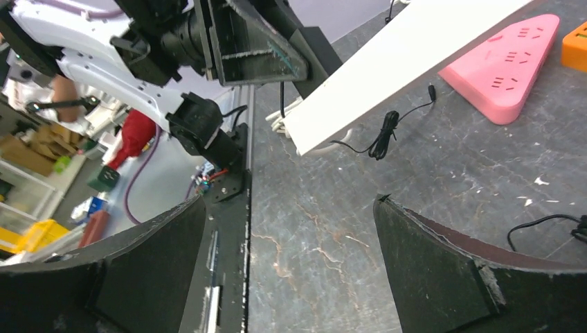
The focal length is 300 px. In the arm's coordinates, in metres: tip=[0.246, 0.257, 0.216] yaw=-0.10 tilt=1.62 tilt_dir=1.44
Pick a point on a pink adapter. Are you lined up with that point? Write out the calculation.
Pink adapter: at (492, 74)
Spot straight below the gripper: (399, 314)
Offset right in the picture: about 0.174 m
Offset up in the picture: about 0.223 m
Picture right, in the arm's axes = (cos(yaw), sin(yaw)) = (cos(-0.10), sin(-0.10)) = (0.995, -0.100)
Picture up, in the arm's axes = (-sin(yaw), cos(yaw)) = (0.100, 0.995)
Move = offset right * picture right + offset up * picture up = 0.174 * (0.995, -0.100) + 0.223 * (0.100, 0.995) = (0.195, 0.204) m
Goal = tip + move = (0.246, 0.257) + (0.195, 0.204) = (0.441, 0.461) m
Distance to move = sqrt(0.195^2 + 0.204^2) = 0.282 m
Lined up (within 0.02 m)? 0.282 >= 0.02, so no
